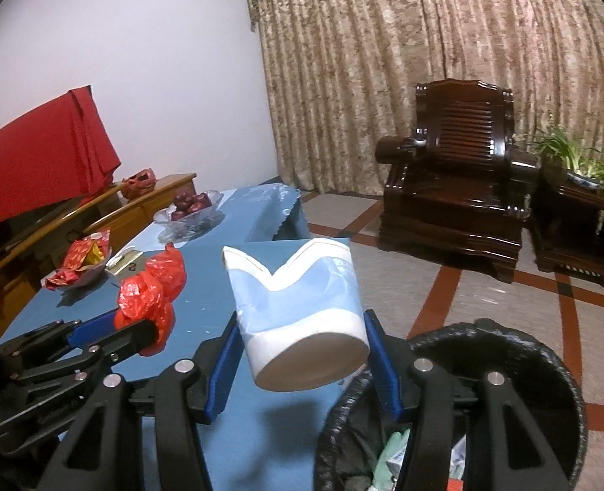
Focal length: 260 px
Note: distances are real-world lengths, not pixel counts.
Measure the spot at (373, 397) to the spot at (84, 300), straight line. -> ~80.3 centimetres.
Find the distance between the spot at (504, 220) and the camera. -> ~92.1 centimetres.
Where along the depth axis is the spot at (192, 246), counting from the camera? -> ~74.5 centimetres.
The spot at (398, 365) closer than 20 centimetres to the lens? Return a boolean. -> True
